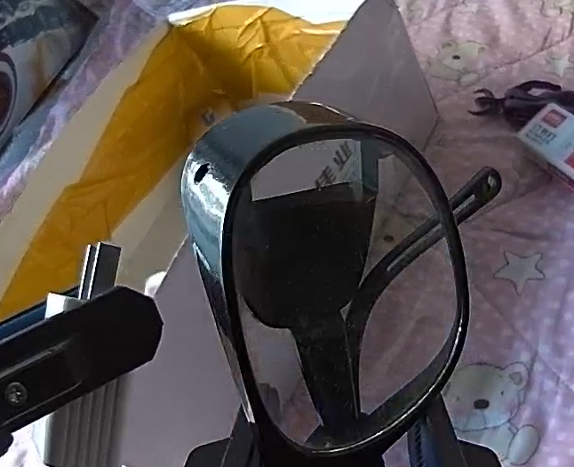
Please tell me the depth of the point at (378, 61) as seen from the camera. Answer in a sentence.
The distance between the camera and the point at (378, 61) comes out to 310 mm.
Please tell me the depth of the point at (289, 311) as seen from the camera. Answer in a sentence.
The distance between the camera and the point at (289, 311) comes out to 96 mm.
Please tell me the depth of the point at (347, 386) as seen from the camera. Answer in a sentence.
The distance between the camera and the point at (347, 386) comes out to 100 mm.
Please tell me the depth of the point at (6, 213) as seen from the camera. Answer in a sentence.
The distance between the camera and the point at (6, 213) comes out to 375 mm.
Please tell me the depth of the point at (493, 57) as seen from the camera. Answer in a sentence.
The distance between the camera and the point at (493, 57) comes out to 402 mm.
